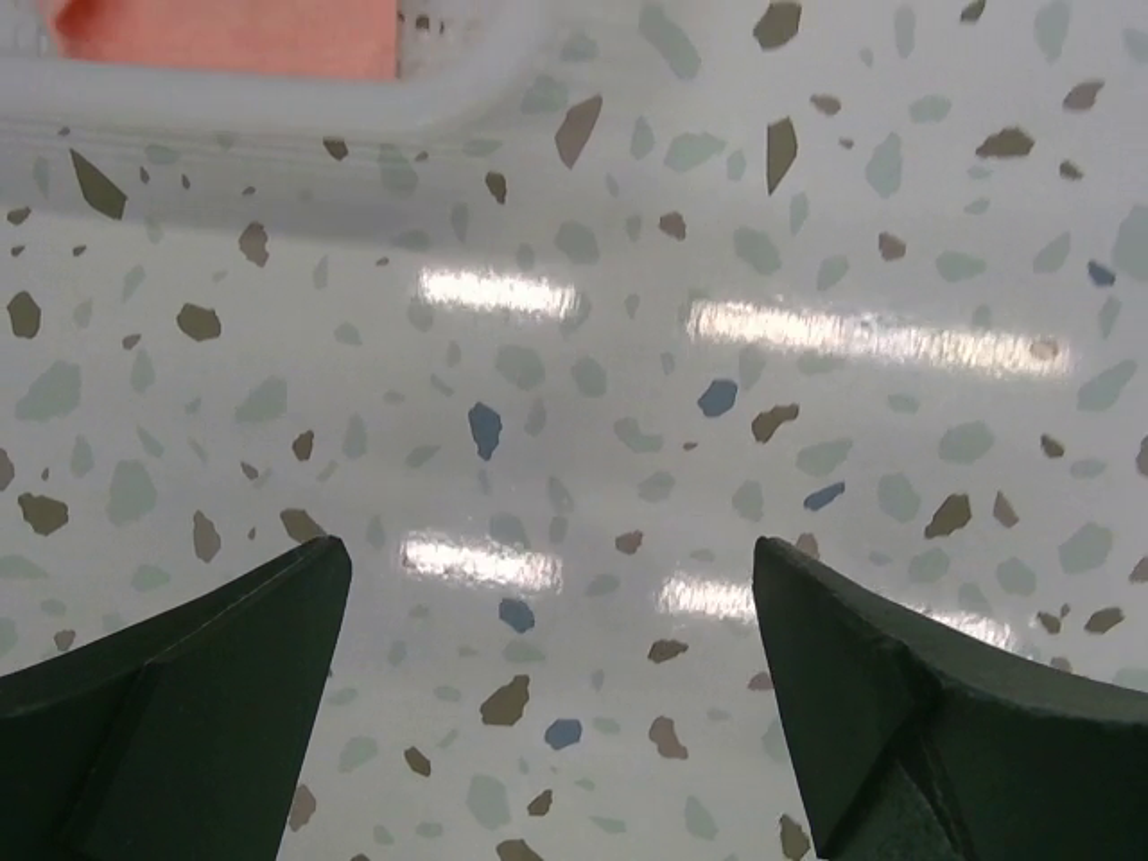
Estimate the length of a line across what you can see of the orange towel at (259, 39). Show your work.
Real size ≈ 12.1 cm
Opposite edges: (54, 39), (395, 39)
Size in the image = 395 - 54 = 341 px
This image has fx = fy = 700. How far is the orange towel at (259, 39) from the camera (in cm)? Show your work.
Distance from the camera = focal length * real size / size in the image = 700 * 12.1 / 341 = 24.8 cm
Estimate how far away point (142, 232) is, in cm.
27.6
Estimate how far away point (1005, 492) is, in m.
0.254
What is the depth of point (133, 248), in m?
0.277
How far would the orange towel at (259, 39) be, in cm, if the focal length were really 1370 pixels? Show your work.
Distance from the camera = focal length * real size / size in the image = 1370 * 12.1 / 341 = 48.6 cm
